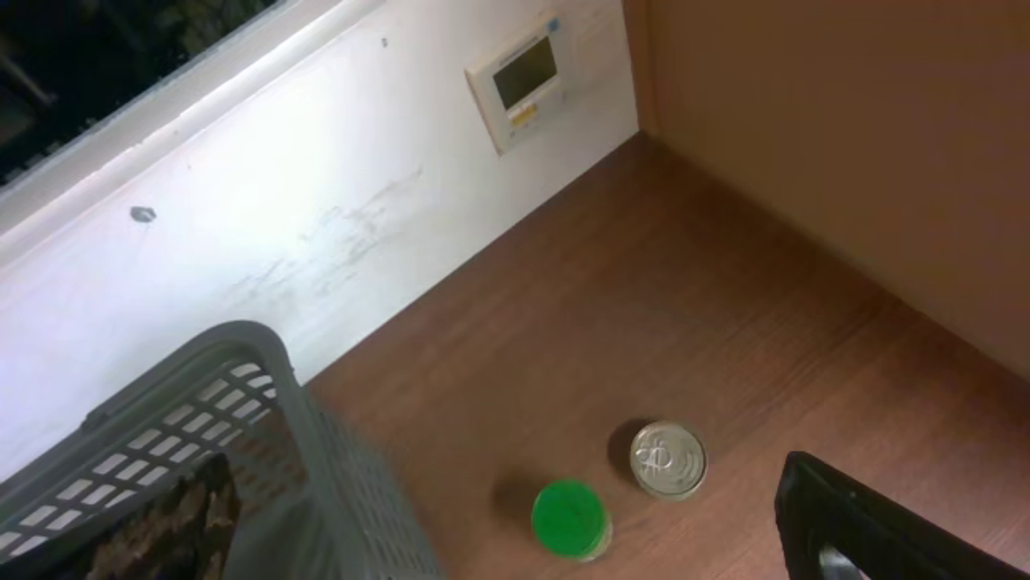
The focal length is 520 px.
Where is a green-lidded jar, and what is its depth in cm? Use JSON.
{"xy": [570, 514], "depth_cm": 47.9}
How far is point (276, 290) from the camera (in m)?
0.612
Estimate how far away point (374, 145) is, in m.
0.564
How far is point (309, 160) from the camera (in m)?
0.533
